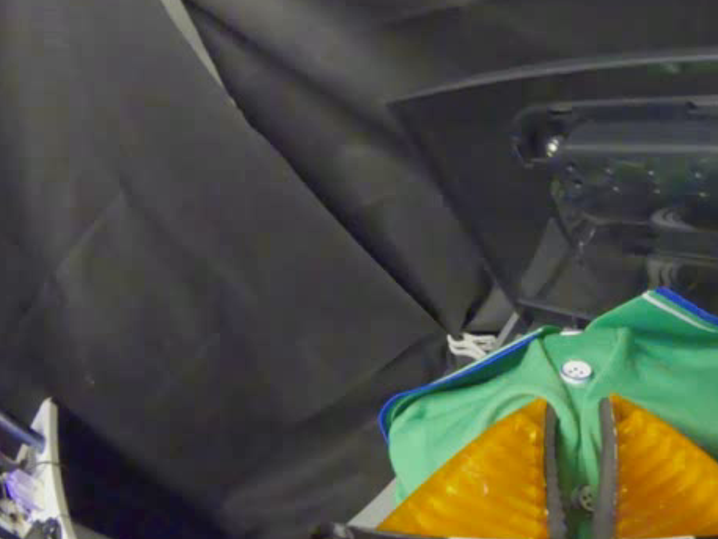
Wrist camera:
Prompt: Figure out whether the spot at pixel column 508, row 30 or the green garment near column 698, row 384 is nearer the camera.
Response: The green garment near column 698, row 384 is closest.

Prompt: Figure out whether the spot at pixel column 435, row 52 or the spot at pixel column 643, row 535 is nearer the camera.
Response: The spot at pixel column 643, row 535 is closest.

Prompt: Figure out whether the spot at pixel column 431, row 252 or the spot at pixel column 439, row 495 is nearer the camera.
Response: The spot at pixel column 439, row 495 is closest.

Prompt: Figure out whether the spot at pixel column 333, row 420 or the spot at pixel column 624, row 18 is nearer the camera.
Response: The spot at pixel column 624, row 18 is closest.

